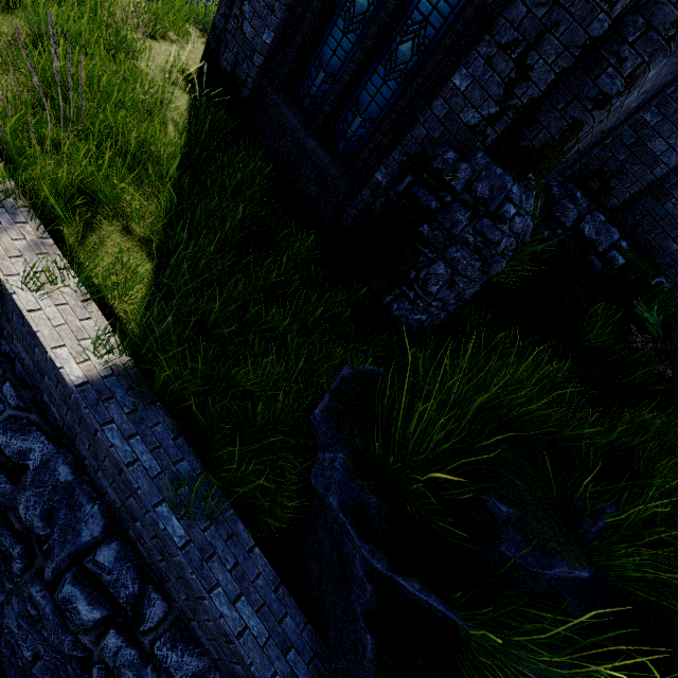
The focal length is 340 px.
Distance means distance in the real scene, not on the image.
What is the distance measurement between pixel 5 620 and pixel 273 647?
11.7ft

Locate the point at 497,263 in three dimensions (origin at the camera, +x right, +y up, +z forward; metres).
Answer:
(2.25, 1.08, 4.82)

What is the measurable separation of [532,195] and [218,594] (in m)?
5.47

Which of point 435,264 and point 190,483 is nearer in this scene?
point 190,483

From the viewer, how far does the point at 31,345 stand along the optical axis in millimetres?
2912

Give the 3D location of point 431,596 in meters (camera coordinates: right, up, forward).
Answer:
(0.56, -1.56, 2.05)

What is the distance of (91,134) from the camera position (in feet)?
12.9

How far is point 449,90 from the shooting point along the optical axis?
4.36 metres

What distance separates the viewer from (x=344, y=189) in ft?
18.6

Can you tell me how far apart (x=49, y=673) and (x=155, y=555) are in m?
2.41

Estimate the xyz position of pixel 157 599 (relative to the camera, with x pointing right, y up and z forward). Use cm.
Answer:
(-160, -229, 299)

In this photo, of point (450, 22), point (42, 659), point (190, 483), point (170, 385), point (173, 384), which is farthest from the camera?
point (450, 22)

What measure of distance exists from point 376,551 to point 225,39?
7924 mm

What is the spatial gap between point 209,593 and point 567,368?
197 inches

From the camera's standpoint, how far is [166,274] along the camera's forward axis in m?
3.57

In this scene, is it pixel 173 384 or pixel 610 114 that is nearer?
pixel 173 384

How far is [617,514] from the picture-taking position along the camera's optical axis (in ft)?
9.02

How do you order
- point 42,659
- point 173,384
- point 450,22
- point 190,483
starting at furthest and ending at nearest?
point 450,22, point 42,659, point 173,384, point 190,483

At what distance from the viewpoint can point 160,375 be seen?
278 cm

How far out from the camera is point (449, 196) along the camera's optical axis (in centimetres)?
450

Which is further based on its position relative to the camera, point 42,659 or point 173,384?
point 42,659

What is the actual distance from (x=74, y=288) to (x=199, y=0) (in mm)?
9969

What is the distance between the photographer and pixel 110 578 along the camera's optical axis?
2969mm
